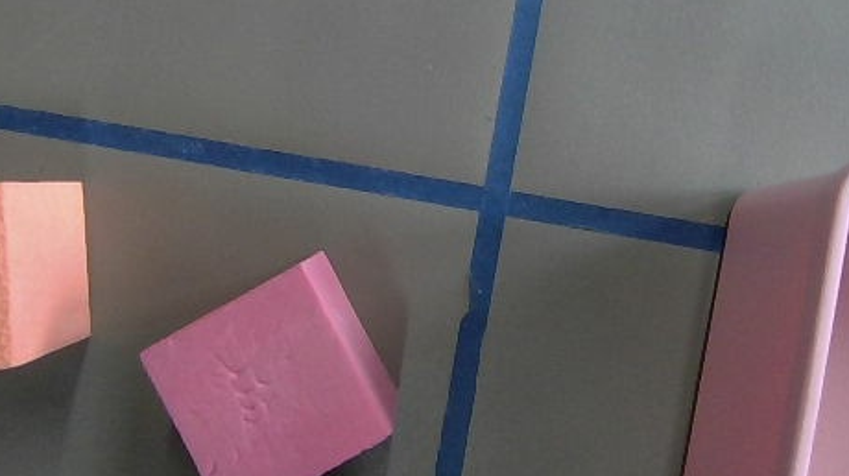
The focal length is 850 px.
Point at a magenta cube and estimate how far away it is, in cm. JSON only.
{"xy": [274, 388], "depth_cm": 27.1}
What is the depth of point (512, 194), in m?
0.327
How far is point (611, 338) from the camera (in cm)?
32.3
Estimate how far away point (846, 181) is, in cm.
22.2
